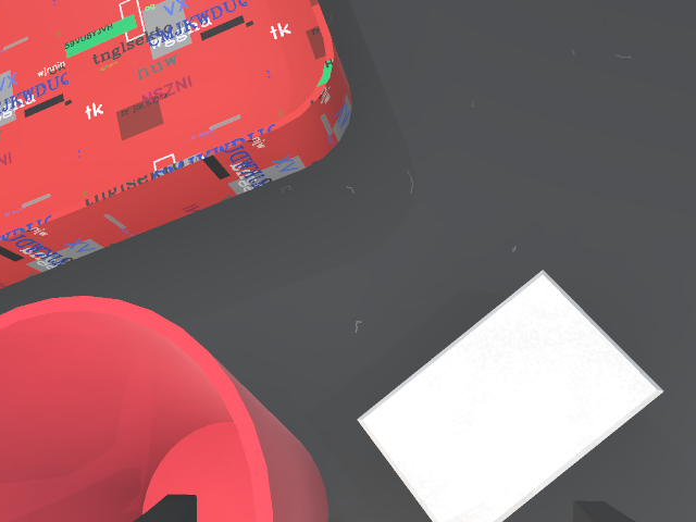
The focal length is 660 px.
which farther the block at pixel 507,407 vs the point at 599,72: point at 599,72
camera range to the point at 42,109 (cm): 26.8
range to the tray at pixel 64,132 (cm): 26.1
